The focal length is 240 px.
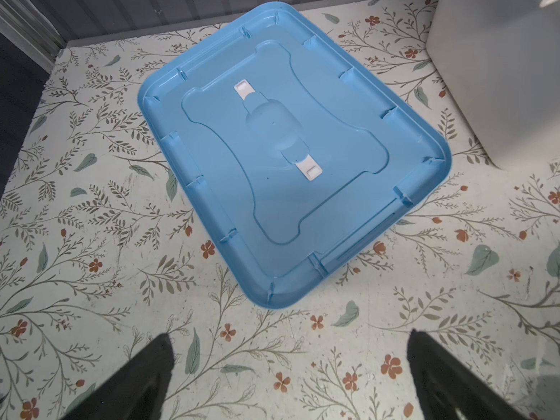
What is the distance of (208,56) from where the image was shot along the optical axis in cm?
34.4

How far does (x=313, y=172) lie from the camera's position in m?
0.26

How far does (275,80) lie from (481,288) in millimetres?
305

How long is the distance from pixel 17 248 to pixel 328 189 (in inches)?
14.44

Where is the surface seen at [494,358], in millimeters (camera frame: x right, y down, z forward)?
(174, 112, 188)

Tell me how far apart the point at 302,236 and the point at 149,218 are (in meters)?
0.18

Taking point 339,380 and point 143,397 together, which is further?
point 339,380

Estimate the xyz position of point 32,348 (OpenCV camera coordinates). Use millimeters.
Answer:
(-248, 130, 255)

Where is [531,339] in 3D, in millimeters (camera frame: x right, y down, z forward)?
(205, 99, 188)

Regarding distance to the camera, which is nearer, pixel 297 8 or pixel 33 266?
pixel 33 266

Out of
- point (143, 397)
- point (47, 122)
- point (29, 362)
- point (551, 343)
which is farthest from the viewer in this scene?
point (47, 122)

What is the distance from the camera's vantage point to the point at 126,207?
0.957 feet

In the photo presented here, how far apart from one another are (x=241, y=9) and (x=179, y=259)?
0.39 metres

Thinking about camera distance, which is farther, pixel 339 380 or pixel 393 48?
pixel 393 48

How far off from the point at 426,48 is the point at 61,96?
0.51 metres

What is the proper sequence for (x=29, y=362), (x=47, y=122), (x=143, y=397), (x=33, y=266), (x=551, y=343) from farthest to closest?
(x=47, y=122)
(x=33, y=266)
(x=29, y=362)
(x=551, y=343)
(x=143, y=397)

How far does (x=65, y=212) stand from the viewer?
0.30 meters

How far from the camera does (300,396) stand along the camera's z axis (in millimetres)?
203

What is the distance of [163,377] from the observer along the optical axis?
90 millimetres

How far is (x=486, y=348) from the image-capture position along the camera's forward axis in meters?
0.19

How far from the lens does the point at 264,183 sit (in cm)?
26.7

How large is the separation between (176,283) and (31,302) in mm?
163

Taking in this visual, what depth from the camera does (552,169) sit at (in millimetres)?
227
